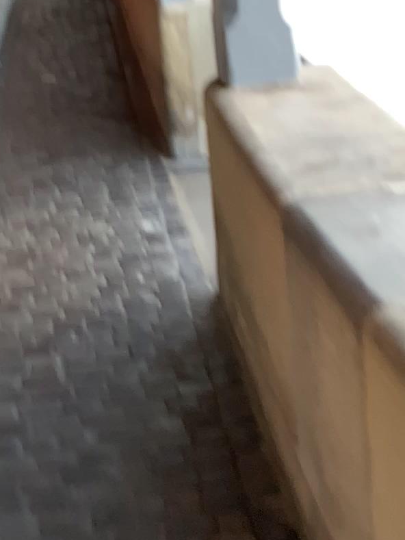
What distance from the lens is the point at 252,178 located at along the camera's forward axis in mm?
2504

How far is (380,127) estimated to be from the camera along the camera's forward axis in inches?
107

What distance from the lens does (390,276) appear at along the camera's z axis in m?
1.84

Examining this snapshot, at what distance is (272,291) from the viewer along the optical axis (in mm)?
2444

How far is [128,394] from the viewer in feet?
10.1

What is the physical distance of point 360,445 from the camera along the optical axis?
6.10ft

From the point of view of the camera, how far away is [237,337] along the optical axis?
310 centimetres

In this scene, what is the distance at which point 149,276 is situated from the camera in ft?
12.7
